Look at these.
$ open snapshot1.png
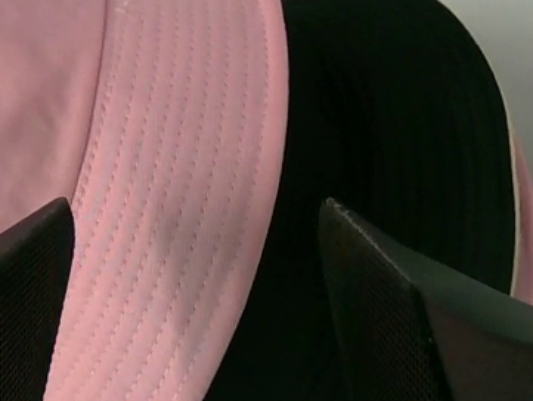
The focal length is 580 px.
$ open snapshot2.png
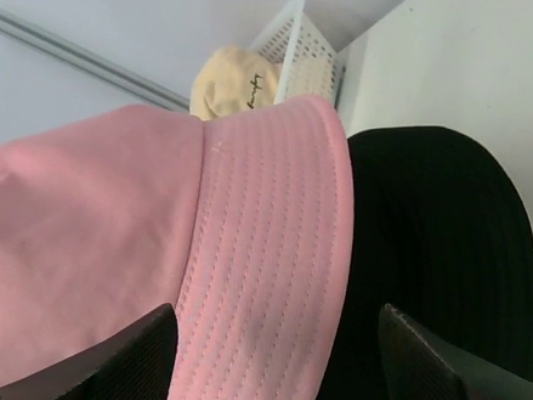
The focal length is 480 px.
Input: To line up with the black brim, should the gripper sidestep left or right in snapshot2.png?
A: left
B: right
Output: B
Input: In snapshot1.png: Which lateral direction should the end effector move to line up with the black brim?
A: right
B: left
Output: A
